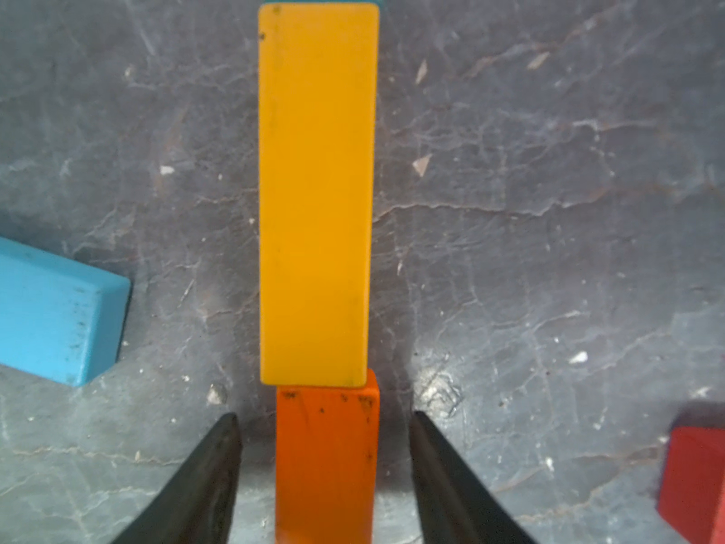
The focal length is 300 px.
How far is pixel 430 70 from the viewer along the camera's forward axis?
92 millimetres

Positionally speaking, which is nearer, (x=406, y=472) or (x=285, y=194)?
(x=285, y=194)

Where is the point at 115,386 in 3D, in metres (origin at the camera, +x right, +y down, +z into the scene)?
(-0.083, 0.036, 0.093)

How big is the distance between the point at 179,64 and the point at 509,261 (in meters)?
0.115

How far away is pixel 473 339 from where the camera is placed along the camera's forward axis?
0.104 m

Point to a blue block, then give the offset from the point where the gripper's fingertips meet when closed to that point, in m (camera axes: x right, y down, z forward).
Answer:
[7, 302], offset (-0.088, -0.040, -0.023)

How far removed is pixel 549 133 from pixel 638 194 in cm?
3.3

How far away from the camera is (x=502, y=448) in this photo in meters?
0.110

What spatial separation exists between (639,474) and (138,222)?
182mm

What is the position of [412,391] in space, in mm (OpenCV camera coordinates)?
(16, 36, 104)

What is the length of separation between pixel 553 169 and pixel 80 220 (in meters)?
0.147

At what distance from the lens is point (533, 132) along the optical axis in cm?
9.7

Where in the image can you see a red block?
[718, 480]

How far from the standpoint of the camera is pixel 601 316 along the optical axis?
0.107m

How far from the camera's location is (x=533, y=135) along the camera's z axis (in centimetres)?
9.7

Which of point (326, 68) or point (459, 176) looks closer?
point (326, 68)

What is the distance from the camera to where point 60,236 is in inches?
3.35

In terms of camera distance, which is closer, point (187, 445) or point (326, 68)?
point (326, 68)

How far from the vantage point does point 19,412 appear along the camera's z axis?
0.297ft
